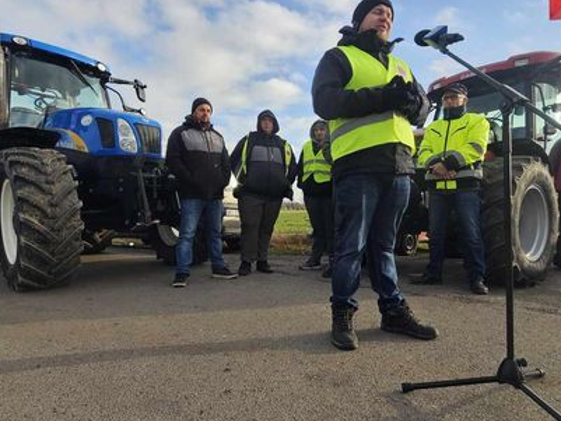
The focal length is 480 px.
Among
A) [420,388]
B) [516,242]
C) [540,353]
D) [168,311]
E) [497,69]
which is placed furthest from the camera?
[497,69]

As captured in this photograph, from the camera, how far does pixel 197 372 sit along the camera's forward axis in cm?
233

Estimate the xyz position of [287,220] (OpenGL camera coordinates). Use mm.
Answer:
(283, -419, -20545)

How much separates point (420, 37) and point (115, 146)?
360 cm

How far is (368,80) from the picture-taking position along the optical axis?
9.25 feet

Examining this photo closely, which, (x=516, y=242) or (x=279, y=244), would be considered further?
(x=279, y=244)

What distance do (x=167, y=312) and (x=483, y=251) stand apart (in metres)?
2.95

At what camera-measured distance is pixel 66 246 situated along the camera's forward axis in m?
4.06

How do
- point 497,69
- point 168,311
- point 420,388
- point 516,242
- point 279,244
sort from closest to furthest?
point 420,388, point 168,311, point 516,242, point 497,69, point 279,244

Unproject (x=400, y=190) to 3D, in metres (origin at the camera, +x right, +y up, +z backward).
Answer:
(0.75, 0.12, -3.01)

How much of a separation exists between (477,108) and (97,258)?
576 cm

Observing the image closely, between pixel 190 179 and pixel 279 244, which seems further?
pixel 279 244

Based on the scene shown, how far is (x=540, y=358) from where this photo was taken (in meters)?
2.60

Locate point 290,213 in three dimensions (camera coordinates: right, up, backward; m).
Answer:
(0.58, -0.17, -29.56)

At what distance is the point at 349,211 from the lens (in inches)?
114

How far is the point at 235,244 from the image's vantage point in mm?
7471

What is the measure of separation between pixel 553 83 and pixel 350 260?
4.45 m

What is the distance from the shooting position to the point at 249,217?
222 inches

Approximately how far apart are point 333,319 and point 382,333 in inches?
16.7

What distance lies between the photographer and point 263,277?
208 inches

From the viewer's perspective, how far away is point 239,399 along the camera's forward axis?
6.65 feet

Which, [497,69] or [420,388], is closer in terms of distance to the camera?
[420,388]

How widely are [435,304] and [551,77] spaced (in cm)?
351
